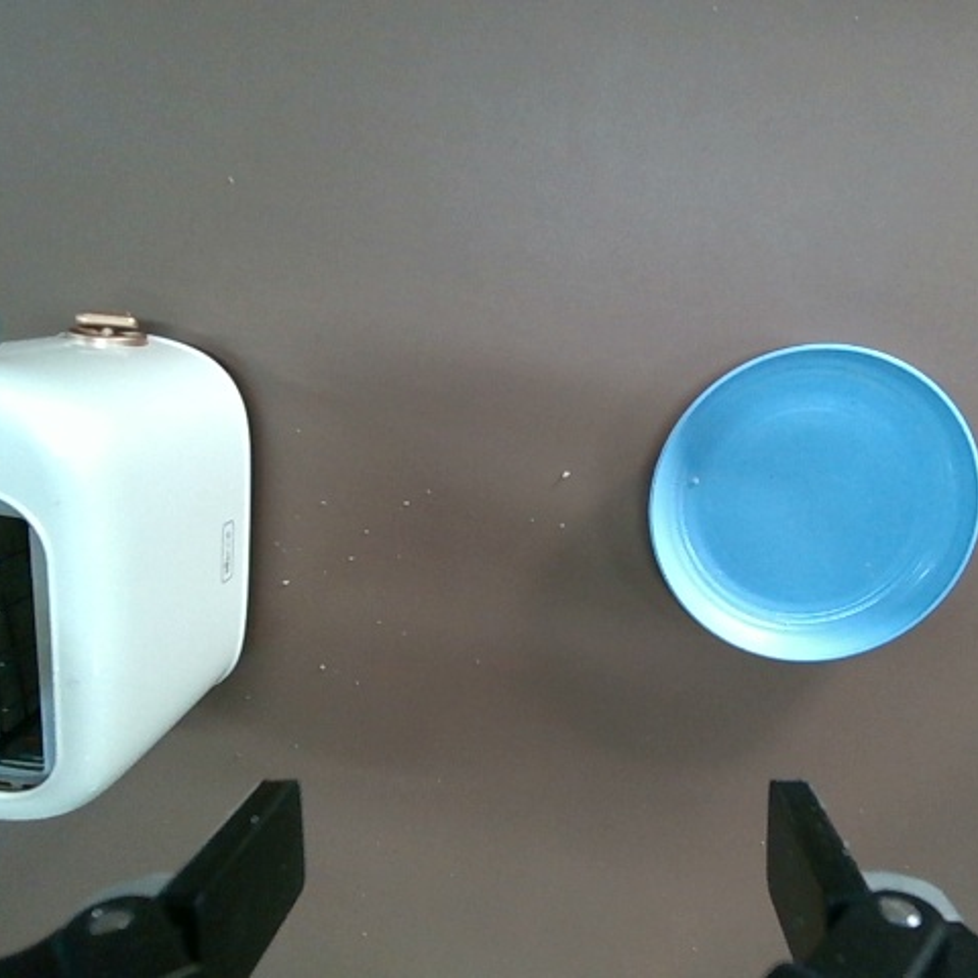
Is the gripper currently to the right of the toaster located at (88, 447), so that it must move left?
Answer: Yes
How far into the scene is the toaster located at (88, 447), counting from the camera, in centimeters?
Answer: That's 33.8 cm.
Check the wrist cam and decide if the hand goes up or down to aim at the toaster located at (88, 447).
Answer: Up, in its own frame.
